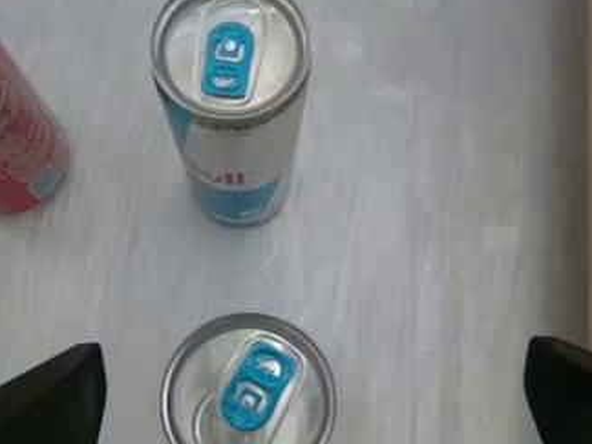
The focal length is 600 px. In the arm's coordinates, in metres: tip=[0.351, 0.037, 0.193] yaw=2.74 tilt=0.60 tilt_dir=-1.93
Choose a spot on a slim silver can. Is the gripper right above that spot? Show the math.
Slim silver can: pixel (245, 402)
Going straight down, the gripper lands at: (302, 397)
Offset right in the image ≈ -0.016 m
Offset up in the image ≈ -0.001 m
Image right, in the arm's axes = (cos(yaw), sin(yaw)) = (cos(2.74), sin(2.74)) = (-0.920, 0.391)
Image up, in the arm's axes = (-sin(yaw), cos(yaw)) = (-0.391, -0.920)
Move = offset right · image right + offset up · image up = -0.016 · (-0.920, 0.391) + (-0.001) · (-0.391, -0.920) = (0.015, -0.005) m
Goal = tip + move = (0.351, 0.037) + (0.015, -0.005) = (0.366, 0.032) m
Length of the move = √(0.015² + (-0.005)²) = 0.016 m
Lined up (within 0.02 m)? 0.016 < 0.02, so yes
